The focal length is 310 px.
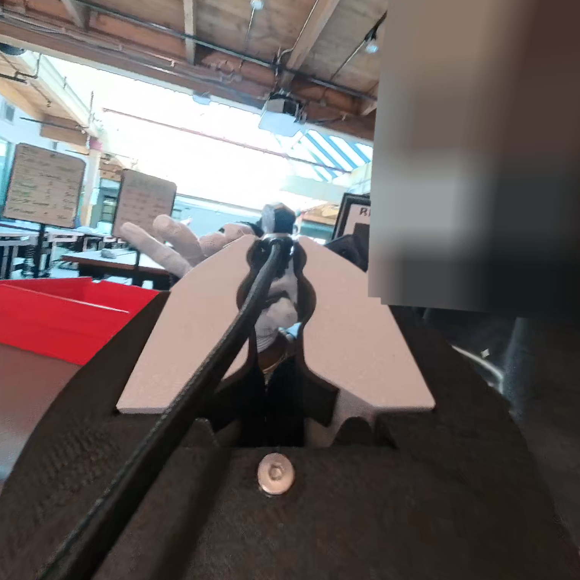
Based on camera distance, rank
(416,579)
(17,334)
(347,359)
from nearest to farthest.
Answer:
(416,579)
(347,359)
(17,334)

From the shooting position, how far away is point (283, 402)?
0.620 feet

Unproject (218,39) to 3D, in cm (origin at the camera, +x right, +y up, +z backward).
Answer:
(-87.6, 309.7, -348.5)

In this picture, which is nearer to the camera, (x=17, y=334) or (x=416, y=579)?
(x=416, y=579)

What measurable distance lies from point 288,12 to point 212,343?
410.2 centimetres

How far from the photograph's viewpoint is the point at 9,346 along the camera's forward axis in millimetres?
509

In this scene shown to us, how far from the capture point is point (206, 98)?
3841mm

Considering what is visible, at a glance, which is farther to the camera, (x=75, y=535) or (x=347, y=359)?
(x=347, y=359)

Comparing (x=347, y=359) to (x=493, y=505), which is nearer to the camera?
(x=493, y=505)

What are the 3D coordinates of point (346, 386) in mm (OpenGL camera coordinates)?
(12, -21, -69)

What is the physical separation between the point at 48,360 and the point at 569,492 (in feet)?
2.012

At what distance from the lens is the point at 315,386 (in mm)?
72

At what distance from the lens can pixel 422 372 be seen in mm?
73

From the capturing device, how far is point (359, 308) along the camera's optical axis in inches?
3.50

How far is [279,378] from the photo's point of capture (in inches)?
8.06

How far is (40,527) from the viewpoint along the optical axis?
4.9 cm

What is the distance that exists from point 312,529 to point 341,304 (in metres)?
0.054

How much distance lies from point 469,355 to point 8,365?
1.961ft

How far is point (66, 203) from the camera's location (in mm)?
1305

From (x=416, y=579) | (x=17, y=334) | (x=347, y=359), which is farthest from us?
(x=17, y=334)

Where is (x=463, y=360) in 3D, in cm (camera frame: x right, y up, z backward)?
(4.1, -1.6, -7.6)

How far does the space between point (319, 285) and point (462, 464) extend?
2.15 inches

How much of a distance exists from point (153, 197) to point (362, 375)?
62.79 inches
